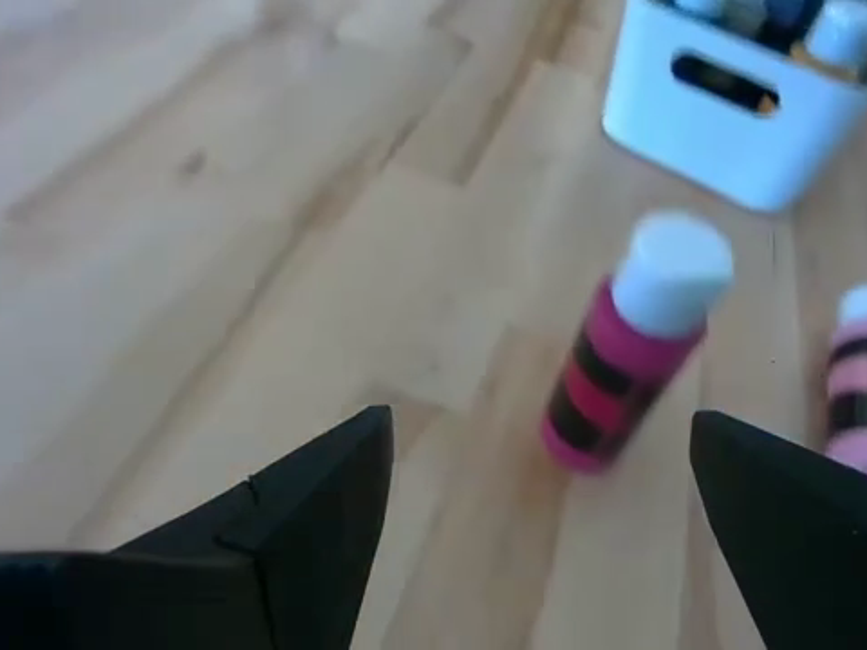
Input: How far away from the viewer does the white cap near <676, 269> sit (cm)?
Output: 14.7 centimeters.
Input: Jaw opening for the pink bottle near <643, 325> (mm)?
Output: 30 millimeters.
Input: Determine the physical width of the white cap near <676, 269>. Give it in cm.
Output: 2.6 centimeters.
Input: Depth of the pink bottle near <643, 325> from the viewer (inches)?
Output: 6.3 inches.
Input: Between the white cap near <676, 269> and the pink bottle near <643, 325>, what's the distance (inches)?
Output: 0.7 inches.
